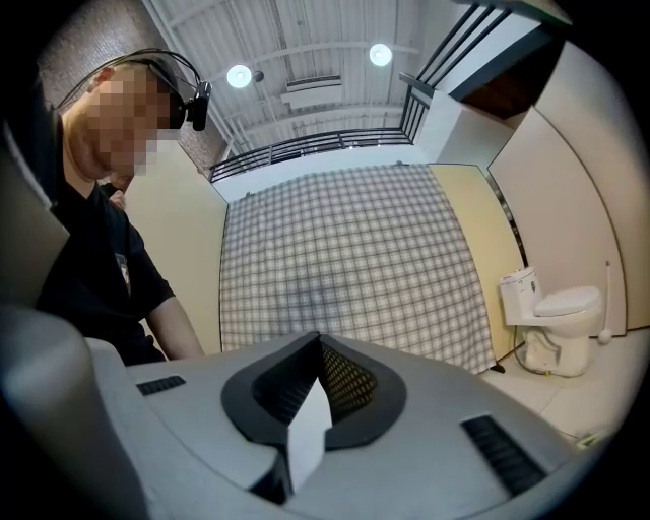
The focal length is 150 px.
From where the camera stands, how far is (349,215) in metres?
1.021

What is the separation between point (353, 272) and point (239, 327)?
2.880 ft

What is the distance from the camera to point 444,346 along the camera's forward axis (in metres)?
0.711

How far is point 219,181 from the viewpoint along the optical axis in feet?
8.217

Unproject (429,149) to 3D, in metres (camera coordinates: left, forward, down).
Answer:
(-1.737, 1.900, -1.778)

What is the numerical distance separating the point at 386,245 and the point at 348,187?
52.8 cm

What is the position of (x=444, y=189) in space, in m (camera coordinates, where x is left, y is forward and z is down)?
(-1.027, 1.034, -0.584)

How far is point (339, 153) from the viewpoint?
7.309ft

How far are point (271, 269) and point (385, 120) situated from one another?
4222 mm

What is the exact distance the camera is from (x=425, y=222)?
961mm

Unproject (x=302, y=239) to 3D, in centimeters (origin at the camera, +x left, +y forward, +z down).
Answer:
(13.9, 101.4, -12.9)

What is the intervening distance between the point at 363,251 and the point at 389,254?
170 millimetres

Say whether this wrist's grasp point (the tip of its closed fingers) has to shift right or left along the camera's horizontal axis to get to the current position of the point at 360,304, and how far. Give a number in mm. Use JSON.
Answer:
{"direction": "right", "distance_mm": 219}

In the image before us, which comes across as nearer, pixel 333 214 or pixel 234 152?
pixel 333 214

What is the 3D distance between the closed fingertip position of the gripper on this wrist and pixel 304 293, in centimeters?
82.4

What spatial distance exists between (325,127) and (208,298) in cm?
452.7

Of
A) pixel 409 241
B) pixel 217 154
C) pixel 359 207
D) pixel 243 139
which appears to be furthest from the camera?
pixel 243 139

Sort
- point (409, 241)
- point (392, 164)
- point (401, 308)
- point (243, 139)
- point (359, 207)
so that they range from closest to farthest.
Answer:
point (401, 308) → point (409, 241) → point (359, 207) → point (392, 164) → point (243, 139)

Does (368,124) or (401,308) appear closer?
(401,308)

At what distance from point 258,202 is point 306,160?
1.537 metres

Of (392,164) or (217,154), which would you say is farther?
(217,154)

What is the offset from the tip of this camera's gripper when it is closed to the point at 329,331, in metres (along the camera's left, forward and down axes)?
(-0.045, 0.709, 0.361)

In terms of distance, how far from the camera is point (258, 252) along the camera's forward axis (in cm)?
107.2

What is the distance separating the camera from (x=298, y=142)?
2666 mm

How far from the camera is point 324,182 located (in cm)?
113.3

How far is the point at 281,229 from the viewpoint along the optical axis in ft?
3.534

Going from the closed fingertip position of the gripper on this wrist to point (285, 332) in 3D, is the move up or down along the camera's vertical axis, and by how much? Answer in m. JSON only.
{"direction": "down", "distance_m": 0.398}
